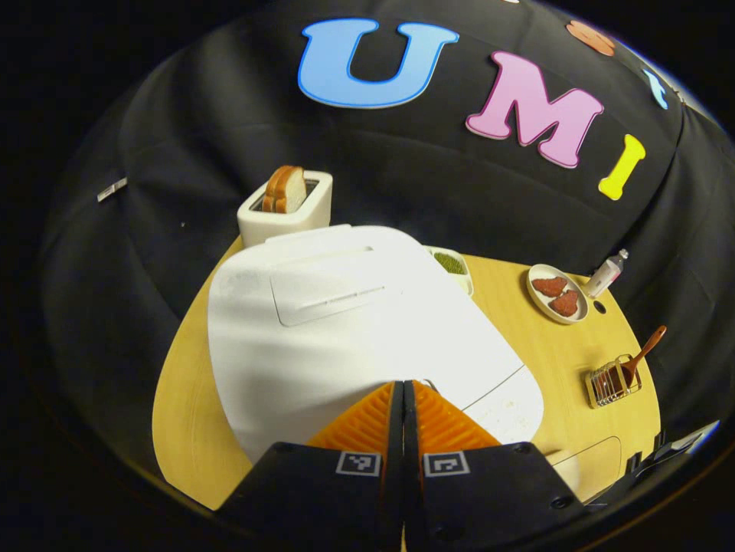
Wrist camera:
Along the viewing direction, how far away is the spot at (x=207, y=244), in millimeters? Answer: Around 615 millimeters.
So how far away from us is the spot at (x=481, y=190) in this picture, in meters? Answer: Around 0.523 meters.
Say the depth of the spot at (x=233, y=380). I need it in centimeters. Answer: Around 13.9 centimeters.
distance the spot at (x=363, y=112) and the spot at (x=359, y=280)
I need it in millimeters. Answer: Around 414 millimeters.
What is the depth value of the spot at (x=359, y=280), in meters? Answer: Around 0.222 meters.
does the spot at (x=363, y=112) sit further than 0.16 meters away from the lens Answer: Yes.
